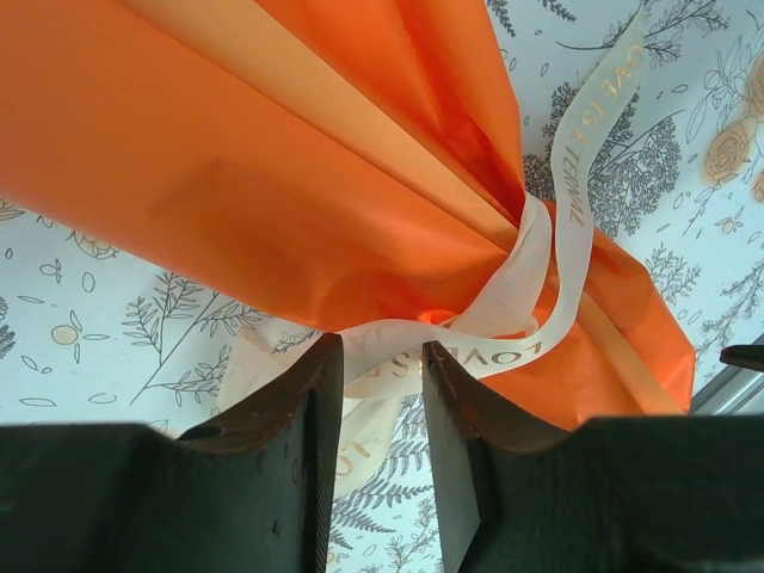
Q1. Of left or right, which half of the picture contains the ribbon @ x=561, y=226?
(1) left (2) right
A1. (2) right

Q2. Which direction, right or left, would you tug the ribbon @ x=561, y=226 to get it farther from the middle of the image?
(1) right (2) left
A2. (1) right

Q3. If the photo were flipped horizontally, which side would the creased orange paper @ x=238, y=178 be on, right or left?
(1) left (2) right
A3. (2) right

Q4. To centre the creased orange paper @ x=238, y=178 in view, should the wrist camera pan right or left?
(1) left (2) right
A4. (1) left

